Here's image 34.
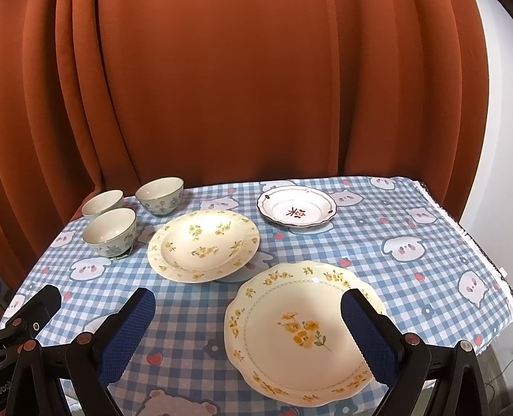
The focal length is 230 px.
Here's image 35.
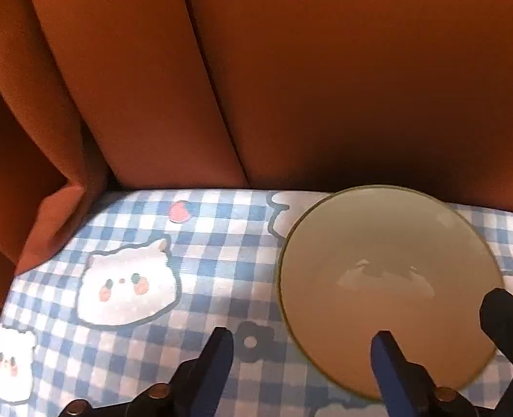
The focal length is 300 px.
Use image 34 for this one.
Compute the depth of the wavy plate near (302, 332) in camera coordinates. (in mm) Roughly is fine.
About 258 millimeters.
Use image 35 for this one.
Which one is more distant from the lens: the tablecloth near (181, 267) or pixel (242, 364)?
The tablecloth near (181, 267).
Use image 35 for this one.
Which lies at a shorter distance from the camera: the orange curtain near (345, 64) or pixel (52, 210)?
The orange curtain near (345, 64).
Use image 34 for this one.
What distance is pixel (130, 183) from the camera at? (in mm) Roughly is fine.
About 618 millimeters.
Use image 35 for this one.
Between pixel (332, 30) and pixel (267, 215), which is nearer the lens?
Pixel (332, 30).
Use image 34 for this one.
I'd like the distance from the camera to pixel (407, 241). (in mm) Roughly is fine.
About 409 millimeters.
